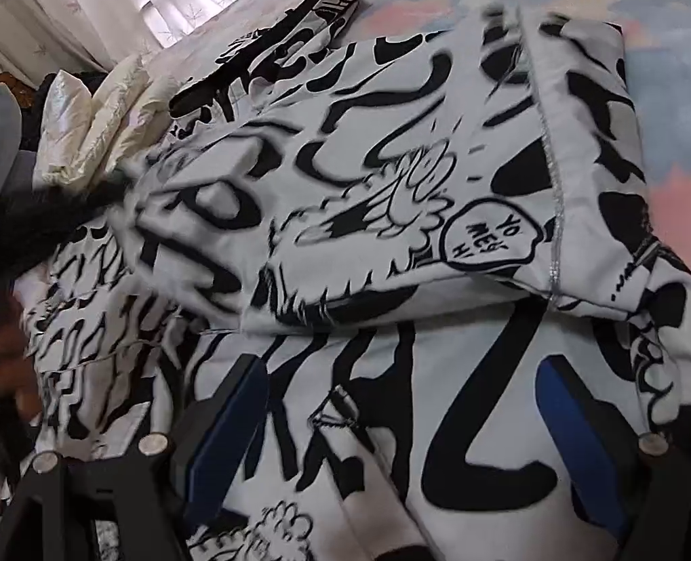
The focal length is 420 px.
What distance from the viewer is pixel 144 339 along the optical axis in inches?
11.19

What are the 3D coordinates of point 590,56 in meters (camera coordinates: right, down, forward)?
(0.126, -0.118, 0.167)

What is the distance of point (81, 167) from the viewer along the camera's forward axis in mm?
458

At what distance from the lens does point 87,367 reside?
0.32m

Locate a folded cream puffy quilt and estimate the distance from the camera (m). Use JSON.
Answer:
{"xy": [95, 114], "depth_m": 0.526}

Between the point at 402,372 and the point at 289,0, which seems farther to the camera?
the point at 289,0

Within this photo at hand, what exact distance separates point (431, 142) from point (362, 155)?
0.05 metres

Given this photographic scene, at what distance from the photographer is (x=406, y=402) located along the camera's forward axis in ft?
0.50

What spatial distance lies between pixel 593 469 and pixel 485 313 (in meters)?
0.09

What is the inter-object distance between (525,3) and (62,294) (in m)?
0.61

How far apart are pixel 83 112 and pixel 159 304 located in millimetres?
418

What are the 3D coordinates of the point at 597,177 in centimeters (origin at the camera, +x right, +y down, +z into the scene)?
(9.1, -3.7, 12.8)

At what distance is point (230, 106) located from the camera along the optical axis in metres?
0.43

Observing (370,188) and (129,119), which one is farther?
(129,119)

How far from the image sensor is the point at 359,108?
275 mm

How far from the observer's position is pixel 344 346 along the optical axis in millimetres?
185

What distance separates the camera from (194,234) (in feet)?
0.81
